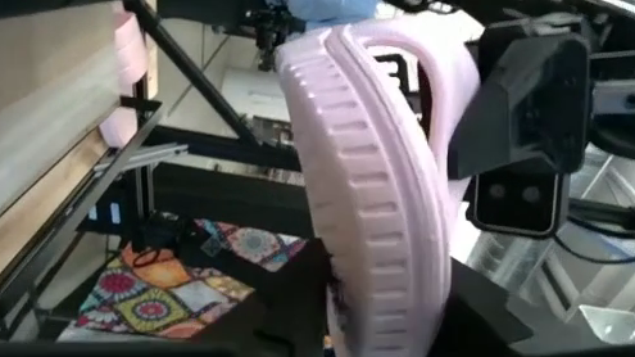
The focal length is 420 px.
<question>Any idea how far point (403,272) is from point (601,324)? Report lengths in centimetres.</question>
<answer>208 cm.</answer>
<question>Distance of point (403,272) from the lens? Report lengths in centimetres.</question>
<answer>8 cm.</answer>
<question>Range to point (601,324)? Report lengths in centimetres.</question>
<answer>168 cm.</answer>
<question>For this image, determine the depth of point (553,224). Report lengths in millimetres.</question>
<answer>202 mm.</answer>
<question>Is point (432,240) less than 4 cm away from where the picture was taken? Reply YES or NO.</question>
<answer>NO.</answer>
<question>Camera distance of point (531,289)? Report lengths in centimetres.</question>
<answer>260 cm.</answer>
